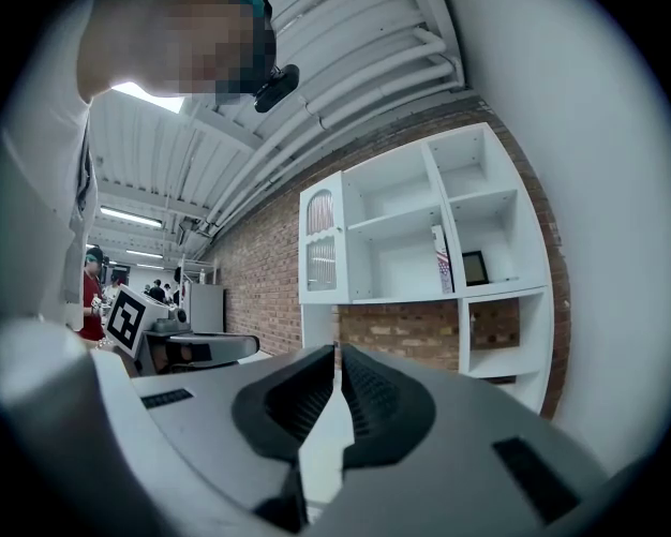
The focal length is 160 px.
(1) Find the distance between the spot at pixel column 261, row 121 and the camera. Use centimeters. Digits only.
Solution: 117.3
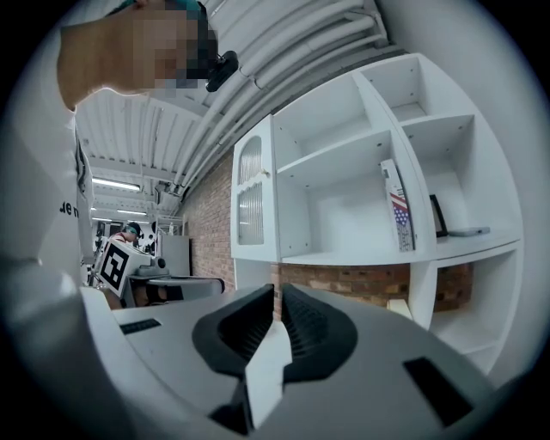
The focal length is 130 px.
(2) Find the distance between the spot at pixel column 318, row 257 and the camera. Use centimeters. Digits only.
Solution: 38.5
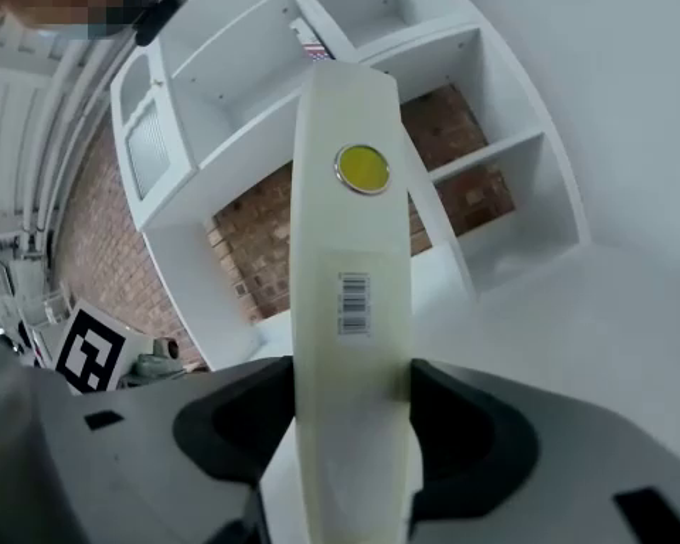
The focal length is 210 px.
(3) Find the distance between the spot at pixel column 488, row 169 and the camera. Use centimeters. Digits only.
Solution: 54.6
